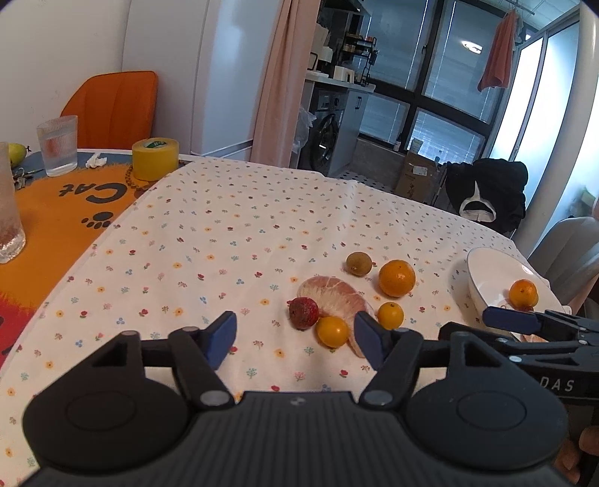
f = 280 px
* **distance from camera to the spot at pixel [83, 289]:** 198 mm
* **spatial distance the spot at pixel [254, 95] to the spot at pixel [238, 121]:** 137 mm
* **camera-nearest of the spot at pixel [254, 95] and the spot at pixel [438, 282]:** the spot at pixel [438, 282]
